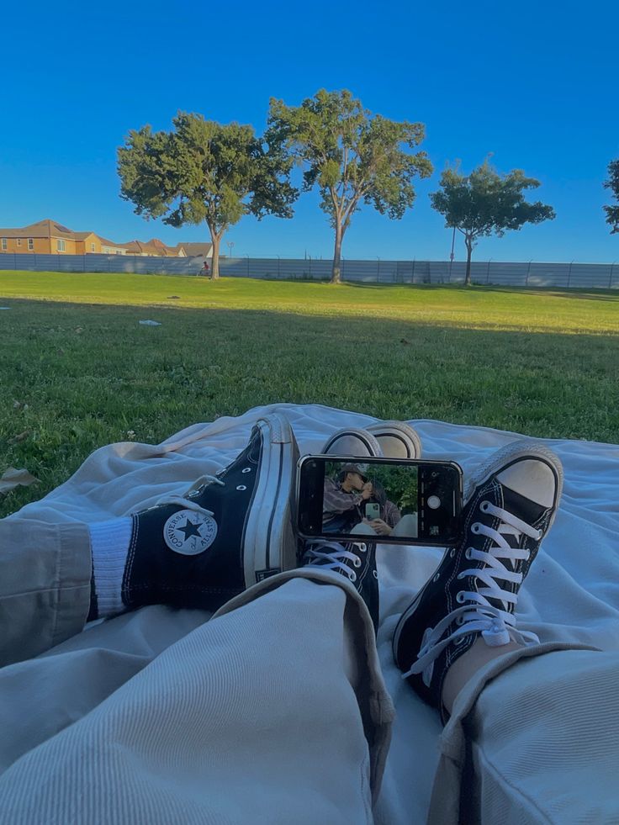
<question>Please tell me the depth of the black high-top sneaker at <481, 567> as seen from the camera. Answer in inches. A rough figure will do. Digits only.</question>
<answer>25</answer>
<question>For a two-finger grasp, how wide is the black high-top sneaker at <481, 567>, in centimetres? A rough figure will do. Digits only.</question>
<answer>12</answer>
